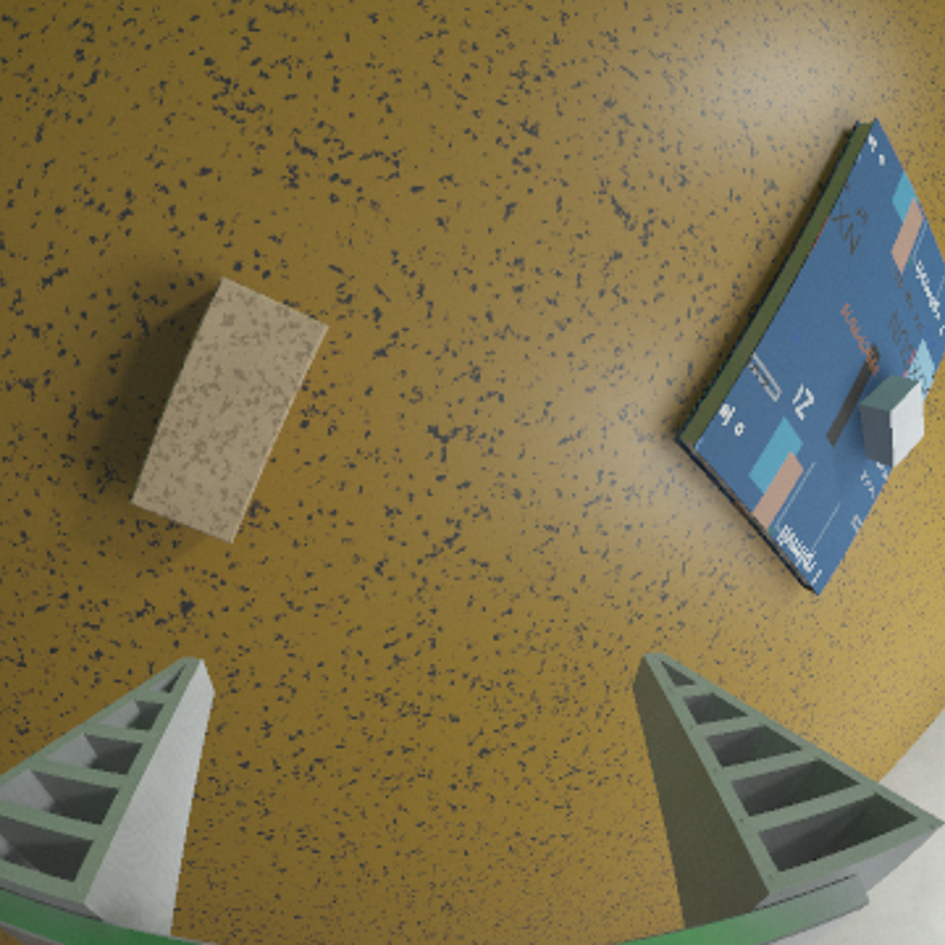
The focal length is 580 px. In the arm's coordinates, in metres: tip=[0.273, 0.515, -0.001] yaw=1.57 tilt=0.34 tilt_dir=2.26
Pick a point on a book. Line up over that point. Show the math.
Book: at (825, 363)
Going straight down, the gripper lands at: (352, 529)
Gap right in the image ~ 0.205 m
Gap up in the image ~ 0.056 m
Image right, in the arm's axes = (cos(yaw), sin(yaw)) = (cos(1.57), sin(1.57)) = (0.001, 1.000)
Image up, in the arm's axes = (-sin(yaw), cos(yaw)) = (-1.000, 0.001)
Move = gap right * image right + gap up * image up = 0.205 * (0.001, 1.000) + 0.056 * (-1.000, 0.001) = (-0.056, 0.205) m
New position = tip + move = (0.273, 0.515) + (-0.056, 0.205) = (0.217, 0.720) m
Length of the move = sqrt((-0.056)**2 + 0.205**2) = 0.213 m
Lined up already (within 0.02 m)? 0.213 >= 0.02, so no
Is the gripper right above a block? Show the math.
Block: at (893, 421)
Going straight down, the gripper lands at: (352, 529)
Gap right in the image ~ 0.245 m
Gap up in the image ~ 0.033 m
Image right, in the arm's axes = (cos(yaw), sin(yaw)) = (cos(1.57), sin(1.57)) = (0.001, 1.000)
Image up, in the arm's axes = (-sin(yaw), cos(yaw)) = (-1.000, 0.001)
Move = gap right * image right + gap up * image up = 0.245 * (0.001, 1.000) + 0.033 * (-1.000, 0.001) = (-0.033, 0.245) m
New position = tip + move = (0.273, 0.515) + (-0.033, 0.245) = (0.240, 0.760) m
Length of the move = sqrt((-0.033)**2 + 0.245**2) = 0.247 m
Lined up (within 0.02 m)? 0.247 >= 0.02, so no
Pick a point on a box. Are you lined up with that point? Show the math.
Box: at (227, 410)
Going straight down, the gripper lands at: (352, 529)
Gap right in the image ~ -0.035 m
Gap up in the image ~ 0.045 m
Image right, in the arm's axes = (cos(yaw), sin(yaw)) = (cos(1.57), sin(1.57)) = (0.001, 1.000)
Image up, in the arm's axes = (-sin(yaw), cos(yaw)) = (-1.000, 0.001)
Move = gap right * image right + gap up * image up = -0.035 * (0.001, 1.000) + 0.045 * (-1.000, 0.001) = (-0.045, -0.035) m
New position = tip + move = (0.273, 0.515) + (-0.045, -0.035) = (0.228, 0.480) m
Length of the move = sqrt((-0.045)**2 + (-0.035)**2) = 0.057 m
Lined up (within 0.02 m)? 0.057 >= 0.02, so no
